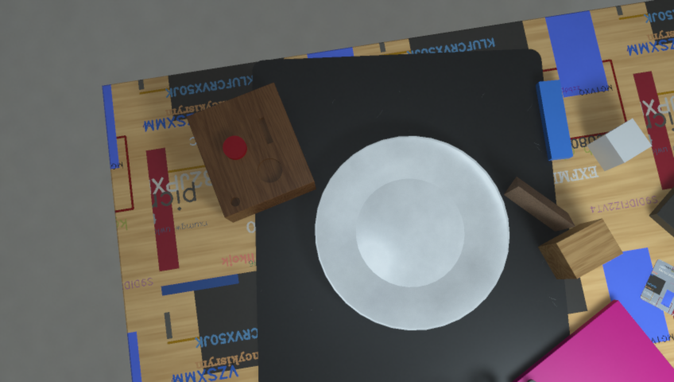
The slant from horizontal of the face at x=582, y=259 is 0 degrees.
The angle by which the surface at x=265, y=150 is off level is 0 degrees.
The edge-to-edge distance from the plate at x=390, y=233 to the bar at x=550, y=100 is 3.2 inches.
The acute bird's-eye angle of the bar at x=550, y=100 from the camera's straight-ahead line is 5 degrees.
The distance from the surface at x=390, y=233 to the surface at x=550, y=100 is 10.2 inches.
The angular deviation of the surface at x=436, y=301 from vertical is 65 degrees.
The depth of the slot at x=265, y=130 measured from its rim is 0.2 inches.
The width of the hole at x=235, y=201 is 0.4 inches.
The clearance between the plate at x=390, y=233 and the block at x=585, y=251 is 1.6 inches.
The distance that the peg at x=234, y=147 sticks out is 0.3 inches.
